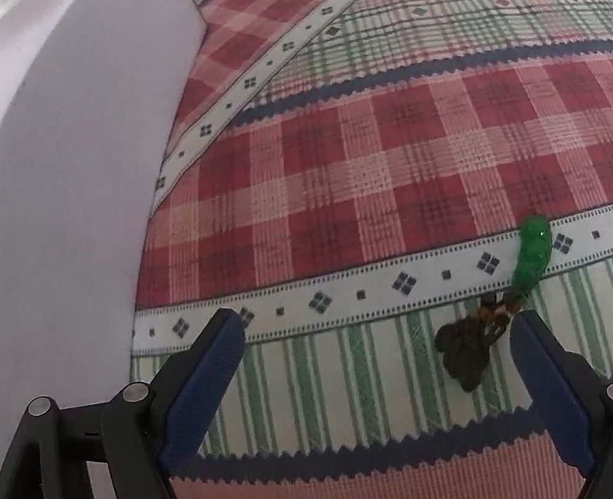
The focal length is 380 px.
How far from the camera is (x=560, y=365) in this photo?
0.236 feet

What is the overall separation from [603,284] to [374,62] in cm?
15.4

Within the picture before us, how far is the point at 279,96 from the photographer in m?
0.187

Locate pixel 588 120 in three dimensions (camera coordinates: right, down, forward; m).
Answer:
(0.130, -0.059, 0.132)

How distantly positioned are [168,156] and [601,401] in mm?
213

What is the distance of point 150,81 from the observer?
0.587 feet

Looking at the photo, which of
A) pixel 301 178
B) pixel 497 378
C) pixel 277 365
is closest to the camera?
pixel 497 378

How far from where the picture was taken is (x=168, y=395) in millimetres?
77

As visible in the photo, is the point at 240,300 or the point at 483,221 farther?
the point at 240,300

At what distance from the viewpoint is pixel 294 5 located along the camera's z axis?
0.696 feet

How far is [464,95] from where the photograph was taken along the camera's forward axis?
155mm

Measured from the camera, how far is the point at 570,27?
0.149 metres

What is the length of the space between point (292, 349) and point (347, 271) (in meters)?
0.037

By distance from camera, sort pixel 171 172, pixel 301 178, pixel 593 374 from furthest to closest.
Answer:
1. pixel 171 172
2. pixel 301 178
3. pixel 593 374

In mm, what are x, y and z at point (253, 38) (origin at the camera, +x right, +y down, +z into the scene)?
(-39, -131, 211)

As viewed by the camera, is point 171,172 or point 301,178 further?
point 171,172

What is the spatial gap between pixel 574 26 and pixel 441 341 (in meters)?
0.195

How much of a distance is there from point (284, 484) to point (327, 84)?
0.185 meters

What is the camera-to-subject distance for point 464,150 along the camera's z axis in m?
0.148

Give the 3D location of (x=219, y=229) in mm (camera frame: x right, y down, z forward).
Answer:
(-40, -9, 171)

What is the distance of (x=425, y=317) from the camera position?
133mm

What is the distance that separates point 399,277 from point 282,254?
4.9cm

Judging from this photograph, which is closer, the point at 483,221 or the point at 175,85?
the point at 483,221
